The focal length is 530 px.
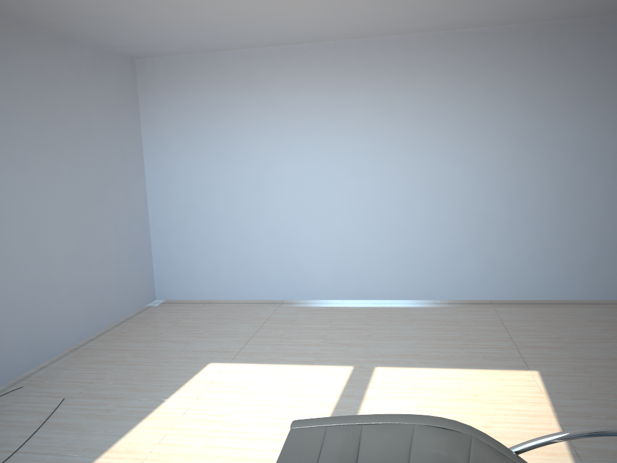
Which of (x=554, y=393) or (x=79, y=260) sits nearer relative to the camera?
(x=554, y=393)

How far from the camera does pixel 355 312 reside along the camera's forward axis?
5799mm

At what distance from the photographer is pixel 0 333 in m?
4.13

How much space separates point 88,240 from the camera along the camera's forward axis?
17.3 feet

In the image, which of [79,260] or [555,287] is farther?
[555,287]

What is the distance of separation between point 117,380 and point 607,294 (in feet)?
16.1

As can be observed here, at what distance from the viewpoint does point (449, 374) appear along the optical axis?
13.2 ft

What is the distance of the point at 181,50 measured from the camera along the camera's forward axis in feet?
19.4

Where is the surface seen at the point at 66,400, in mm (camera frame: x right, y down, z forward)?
(-1770, 1232, 3910)

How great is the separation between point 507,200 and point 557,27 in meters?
1.80

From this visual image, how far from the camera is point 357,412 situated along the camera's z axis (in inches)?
137

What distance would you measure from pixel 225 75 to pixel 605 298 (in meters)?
4.81

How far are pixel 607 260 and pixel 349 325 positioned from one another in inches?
111

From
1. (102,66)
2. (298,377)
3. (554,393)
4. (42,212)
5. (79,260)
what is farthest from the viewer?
(102,66)

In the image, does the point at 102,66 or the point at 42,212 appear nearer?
the point at 42,212

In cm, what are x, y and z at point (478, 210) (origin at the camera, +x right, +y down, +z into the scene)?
(184, -23, 578)

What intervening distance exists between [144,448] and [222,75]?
424cm

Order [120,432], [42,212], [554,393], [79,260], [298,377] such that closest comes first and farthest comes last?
[120,432] → [554,393] → [298,377] → [42,212] → [79,260]

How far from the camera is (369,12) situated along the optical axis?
4.77m

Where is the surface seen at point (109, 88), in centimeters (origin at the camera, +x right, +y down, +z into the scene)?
(-212, -153, 572)

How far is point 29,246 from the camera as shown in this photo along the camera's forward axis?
4.46 meters

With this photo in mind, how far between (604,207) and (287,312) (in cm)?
352

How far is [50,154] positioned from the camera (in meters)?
4.74
